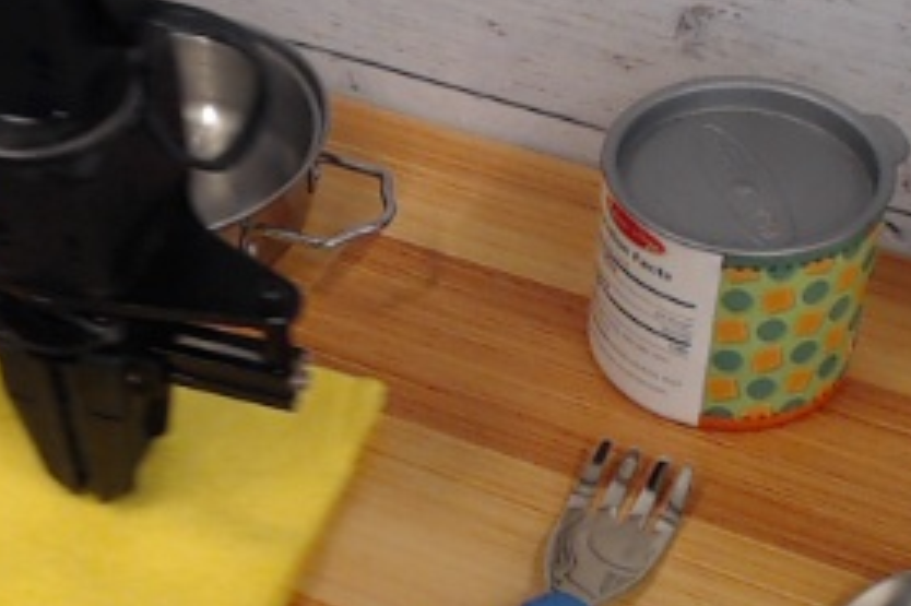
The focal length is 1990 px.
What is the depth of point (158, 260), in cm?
42.1
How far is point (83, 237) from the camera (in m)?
0.403
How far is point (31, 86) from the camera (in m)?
0.378
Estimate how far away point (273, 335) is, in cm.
41.9
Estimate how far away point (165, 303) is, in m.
0.413
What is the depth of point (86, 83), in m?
0.381
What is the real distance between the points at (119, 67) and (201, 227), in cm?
4.6
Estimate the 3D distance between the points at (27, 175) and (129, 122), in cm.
2.5
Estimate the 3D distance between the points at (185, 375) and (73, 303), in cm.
3.2
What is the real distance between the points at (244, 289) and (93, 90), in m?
0.054
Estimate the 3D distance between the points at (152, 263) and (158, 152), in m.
0.024
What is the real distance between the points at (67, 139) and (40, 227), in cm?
3.1
